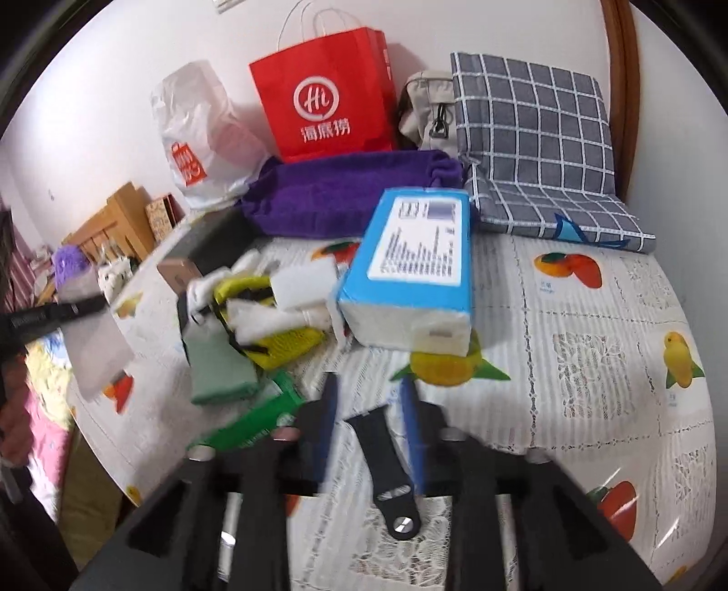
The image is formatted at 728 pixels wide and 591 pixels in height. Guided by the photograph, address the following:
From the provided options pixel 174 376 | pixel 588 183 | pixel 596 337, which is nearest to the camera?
pixel 596 337

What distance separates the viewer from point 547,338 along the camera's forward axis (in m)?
0.196

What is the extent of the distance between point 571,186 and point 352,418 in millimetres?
436

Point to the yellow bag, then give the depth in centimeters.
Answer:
(282,345), 21.1 centimeters

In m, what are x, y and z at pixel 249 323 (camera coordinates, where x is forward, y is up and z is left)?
(0.205, -0.010, 0.094)

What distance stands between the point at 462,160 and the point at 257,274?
0.317 meters

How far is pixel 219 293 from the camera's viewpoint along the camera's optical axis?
0.772ft

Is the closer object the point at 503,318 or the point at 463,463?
the point at 463,463

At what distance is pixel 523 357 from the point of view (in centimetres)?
19.1

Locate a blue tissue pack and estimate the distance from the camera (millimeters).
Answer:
(409, 268), 192 millimeters

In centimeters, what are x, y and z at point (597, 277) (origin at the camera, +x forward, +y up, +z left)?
(22.3, 3.3, -23.9)

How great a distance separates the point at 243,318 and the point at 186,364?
0.113 meters

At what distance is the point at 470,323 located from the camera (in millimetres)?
171

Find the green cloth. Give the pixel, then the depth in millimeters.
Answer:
(220, 363), 210 millimeters

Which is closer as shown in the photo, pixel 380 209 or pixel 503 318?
pixel 503 318

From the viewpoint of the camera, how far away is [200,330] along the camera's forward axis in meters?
0.216

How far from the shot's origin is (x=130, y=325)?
316 millimetres

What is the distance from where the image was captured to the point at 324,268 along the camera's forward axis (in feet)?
0.680

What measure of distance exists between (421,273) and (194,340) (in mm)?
200

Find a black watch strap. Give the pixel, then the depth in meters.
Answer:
(387, 473), 0.157 meters

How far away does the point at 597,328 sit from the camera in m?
0.189
